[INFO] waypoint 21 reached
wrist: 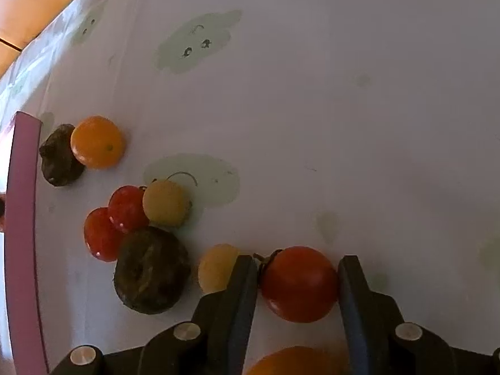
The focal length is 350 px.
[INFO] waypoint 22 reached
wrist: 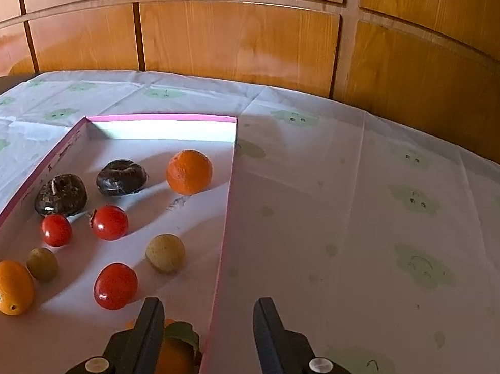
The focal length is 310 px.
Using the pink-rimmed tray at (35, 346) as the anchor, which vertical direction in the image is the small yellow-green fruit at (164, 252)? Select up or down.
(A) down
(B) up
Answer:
(B)
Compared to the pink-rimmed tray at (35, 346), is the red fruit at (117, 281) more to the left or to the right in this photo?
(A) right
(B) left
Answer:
(A)
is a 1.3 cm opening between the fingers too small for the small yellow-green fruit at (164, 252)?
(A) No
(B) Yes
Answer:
(B)
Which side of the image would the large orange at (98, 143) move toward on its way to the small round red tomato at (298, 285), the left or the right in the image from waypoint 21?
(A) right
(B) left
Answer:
(A)
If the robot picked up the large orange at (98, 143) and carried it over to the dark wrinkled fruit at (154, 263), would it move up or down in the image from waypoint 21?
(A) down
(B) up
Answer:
(A)
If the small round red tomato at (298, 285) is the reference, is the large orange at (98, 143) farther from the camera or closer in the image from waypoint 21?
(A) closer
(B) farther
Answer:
(B)
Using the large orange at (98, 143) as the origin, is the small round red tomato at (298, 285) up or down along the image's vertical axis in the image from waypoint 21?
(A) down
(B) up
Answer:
(A)
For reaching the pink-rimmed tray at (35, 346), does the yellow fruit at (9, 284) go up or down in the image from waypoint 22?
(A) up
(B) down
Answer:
(B)
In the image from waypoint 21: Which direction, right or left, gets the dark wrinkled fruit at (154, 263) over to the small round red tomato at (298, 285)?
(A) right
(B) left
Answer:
(A)
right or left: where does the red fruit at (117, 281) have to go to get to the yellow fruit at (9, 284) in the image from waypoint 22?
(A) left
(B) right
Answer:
(A)
